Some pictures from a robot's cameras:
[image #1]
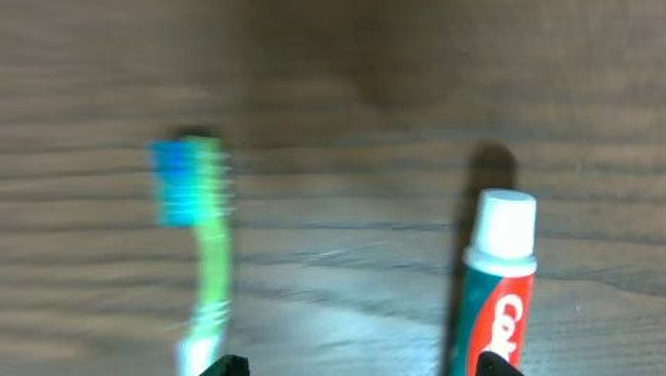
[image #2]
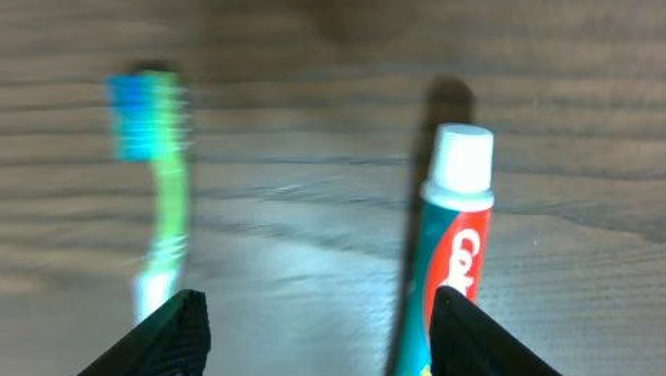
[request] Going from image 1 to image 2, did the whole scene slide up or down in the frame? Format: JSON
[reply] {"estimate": "up"}
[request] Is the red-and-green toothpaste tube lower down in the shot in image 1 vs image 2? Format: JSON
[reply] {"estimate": "yes"}
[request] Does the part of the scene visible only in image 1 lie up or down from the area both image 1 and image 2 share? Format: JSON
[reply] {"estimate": "up"}
